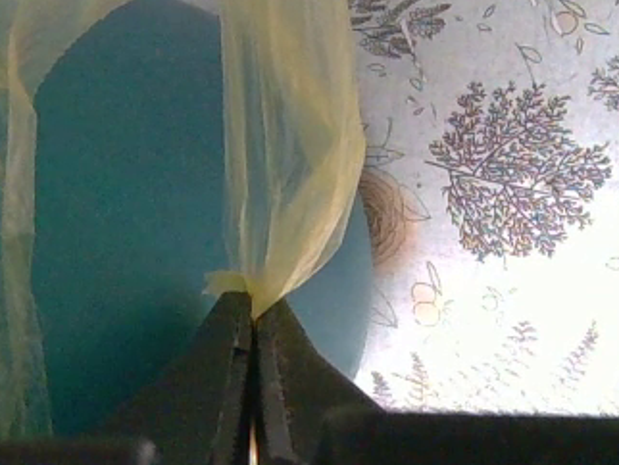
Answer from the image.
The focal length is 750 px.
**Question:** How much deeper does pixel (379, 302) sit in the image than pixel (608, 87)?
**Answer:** 5.1 cm

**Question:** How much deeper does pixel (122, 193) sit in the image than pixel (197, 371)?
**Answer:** 5.2 cm

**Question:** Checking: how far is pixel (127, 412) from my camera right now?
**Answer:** 8.6 cm

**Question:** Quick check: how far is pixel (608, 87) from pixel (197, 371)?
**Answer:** 19.3 cm

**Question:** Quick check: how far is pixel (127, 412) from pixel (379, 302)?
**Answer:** 21.4 cm

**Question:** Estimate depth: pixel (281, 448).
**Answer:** 7.5 cm

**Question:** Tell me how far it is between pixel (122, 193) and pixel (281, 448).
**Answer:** 8.9 cm

